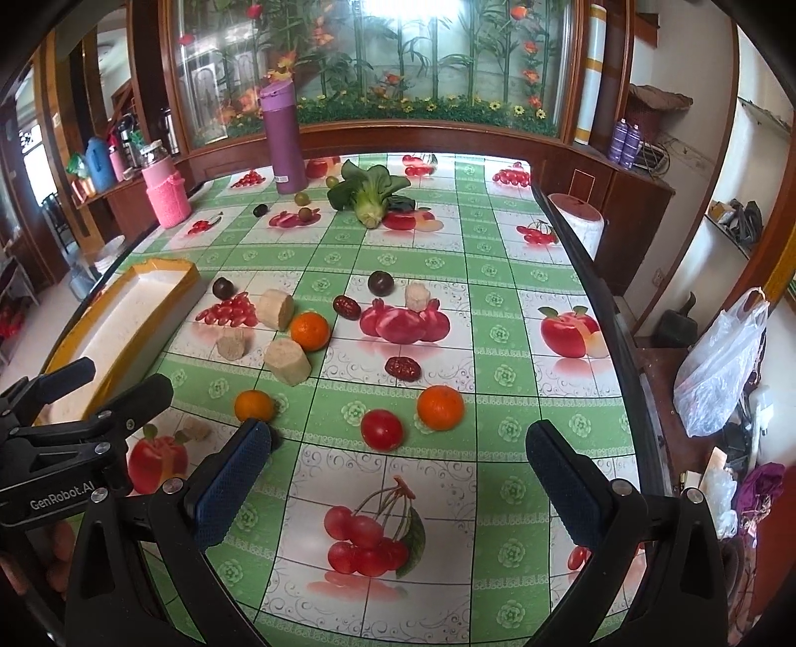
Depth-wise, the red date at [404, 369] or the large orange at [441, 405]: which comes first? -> The large orange
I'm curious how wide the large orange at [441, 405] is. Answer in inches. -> 1.4 inches
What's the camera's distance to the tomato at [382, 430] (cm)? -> 20.5 centimeters
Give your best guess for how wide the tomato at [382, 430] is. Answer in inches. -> 1.2 inches
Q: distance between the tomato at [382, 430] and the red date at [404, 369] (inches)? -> 2.4 inches
